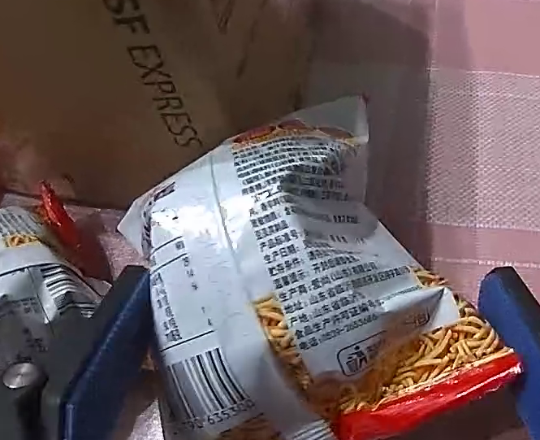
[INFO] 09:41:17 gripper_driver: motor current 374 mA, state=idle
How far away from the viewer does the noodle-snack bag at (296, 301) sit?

0.113 metres

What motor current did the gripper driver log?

The gripper driver logged a motor current of 374 mA.

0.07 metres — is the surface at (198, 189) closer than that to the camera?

no

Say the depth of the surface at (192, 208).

0.127 metres

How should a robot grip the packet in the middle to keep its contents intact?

It should squeeze gently, since too much force could crush the contents or burst the packet.

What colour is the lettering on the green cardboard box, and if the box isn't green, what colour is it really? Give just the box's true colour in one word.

Brown

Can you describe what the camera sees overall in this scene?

A shiny printed food packet lies between two gripper fingers, with part of another packet visible at the left. A brown cardboard box stands behind them, and the surface is covered with a pink and white checked cloth.

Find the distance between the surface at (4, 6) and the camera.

0.126 metres

